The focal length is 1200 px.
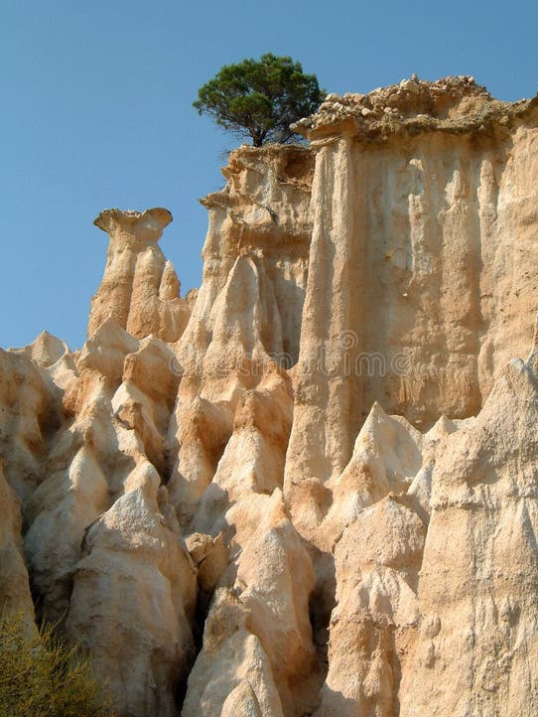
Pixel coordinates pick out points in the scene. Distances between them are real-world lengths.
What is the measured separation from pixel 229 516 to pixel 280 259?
8.75 metres

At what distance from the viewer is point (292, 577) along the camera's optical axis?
16.9 meters

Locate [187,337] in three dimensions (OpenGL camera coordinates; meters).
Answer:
(-1.69, 0.44, -24.82)

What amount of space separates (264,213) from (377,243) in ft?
15.7

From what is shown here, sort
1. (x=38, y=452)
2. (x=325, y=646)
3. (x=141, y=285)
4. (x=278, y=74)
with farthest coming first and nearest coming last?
(x=278, y=74), (x=141, y=285), (x=38, y=452), (x=325, y=646)

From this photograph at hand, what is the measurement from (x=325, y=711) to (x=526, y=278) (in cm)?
927

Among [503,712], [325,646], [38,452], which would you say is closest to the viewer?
[503,712]

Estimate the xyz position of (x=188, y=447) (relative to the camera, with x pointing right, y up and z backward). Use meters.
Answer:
(-1.44, -1.58, -21.50)

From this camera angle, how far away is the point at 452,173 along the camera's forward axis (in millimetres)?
22881

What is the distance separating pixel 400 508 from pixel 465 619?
9.44 feet

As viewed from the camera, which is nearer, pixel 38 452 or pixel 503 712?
pixel 503 712

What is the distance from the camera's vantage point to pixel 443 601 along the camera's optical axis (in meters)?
14.1

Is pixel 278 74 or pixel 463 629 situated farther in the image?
pixel 278 74

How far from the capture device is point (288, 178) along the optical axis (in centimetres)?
2782

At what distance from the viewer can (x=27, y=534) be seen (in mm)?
18097

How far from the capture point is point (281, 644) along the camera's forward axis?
15941 mm

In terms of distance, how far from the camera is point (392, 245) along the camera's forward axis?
73.9 feet

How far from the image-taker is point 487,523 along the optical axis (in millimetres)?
14277

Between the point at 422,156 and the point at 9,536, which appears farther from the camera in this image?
the point at 422,156

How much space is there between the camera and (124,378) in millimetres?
22990

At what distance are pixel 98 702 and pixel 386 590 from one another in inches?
154

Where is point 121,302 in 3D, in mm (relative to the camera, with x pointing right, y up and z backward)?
(-3575, 1361, -29266)

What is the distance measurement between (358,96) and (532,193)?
4489 mm
